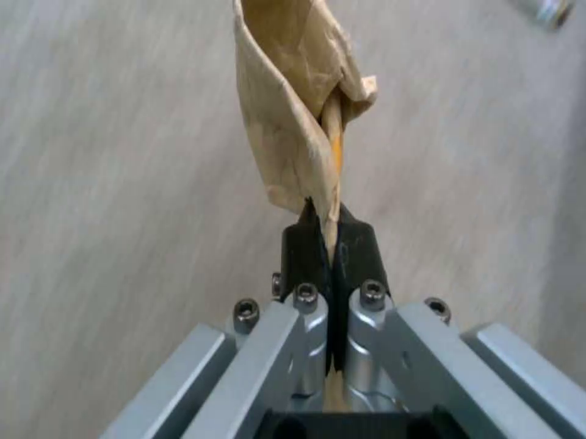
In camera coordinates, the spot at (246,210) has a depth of 7.6 in.
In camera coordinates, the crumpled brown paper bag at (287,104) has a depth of 4.4 in.
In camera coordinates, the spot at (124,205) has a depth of 6.8 in.
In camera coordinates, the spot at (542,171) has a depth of 11.8 in.
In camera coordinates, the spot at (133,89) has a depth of 7.7 in.
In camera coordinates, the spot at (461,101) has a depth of 11.6 in.
